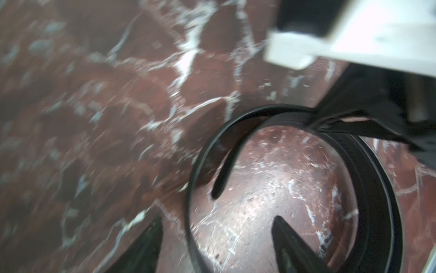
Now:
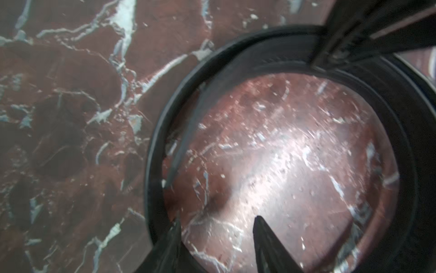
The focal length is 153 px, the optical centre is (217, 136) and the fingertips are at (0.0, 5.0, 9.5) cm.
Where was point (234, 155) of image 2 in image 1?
[240, 175]
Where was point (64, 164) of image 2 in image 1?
[115, 155]
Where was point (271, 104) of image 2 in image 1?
[271, 144]
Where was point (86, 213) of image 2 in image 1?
[121, 197]
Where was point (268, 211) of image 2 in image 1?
[259, 223]
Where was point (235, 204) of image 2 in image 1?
[236, 213]
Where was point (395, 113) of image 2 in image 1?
[357, 168]
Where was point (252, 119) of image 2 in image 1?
[257, 151]
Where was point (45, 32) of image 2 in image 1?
[130, 59]
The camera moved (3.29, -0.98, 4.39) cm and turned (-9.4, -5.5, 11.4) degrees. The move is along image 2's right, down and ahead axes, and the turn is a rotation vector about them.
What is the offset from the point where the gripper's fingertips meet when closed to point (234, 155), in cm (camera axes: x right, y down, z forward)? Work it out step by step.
Match in image 1: (240, 175)
Lens distortion: small
Corrected for the turn = (240, 175) rotated by (9.4, 5.5, -11.4) degrees = (259, 143)
Shift in x = 259 − 234 = 25 px
Pixels from centre = 259 − 217 = 42 px
Depth = (focal length × move right − pixels from centre × move ahead) ÷ shift = (153 × 3.29 − 42 × 4.39) ÷ 25 = (503.37 − 184.38) ÷ 25 = 318.99 ÷ 25 = 12.8 cm
Right of the camera = (x − centre x) × depth ÷ focal length = (234 − 217) × 12.8 ÷ 153 = 1.4 cm
Down from the camera = (y − centre y) × depth ÷ focal length = (155 − 136) × 12.8 ÷ 153 = 1.6 cm
Offset = (right, down, depth) − fingertips = (1.4, 1.6, 12.8) − (0.0, 5.0, 9.5) = (1.4, -3.4, 3.3) cm
If I closed now, would that point be between the fingertips? no
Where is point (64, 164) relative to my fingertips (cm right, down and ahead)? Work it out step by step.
Match in image 1: (115, 155)
Lens distortion: small
Corrected for the turn = (115, 155) rotated by (9.4, 5.5, -11.4) degrees = (139, 147)
Shift in x = 139 − 64 = 75 px
Pixels from centre = 139 − 217 = -78 px
Depth = (focal length × move right − pixels from centre × move ahead) ÷ shift = (153 × 3.29 − (-78) × 4.39) ÷ 75 = (503.37 − (-342.42)) ÷ 75 = 845.79 ÷ 75 = 11.3 cm
Right of the camera ≈ -11.4 cm
Down from the camera ≈ 1.9 cm
Offset = (right, down, depth) − fingertips = (-11.4, 1.9, 11.3) − (0.0, 5.0, 9.5) = (-11.4, -3.1, 1.8) cm
If I closed now, would that point be between the fingertips? no
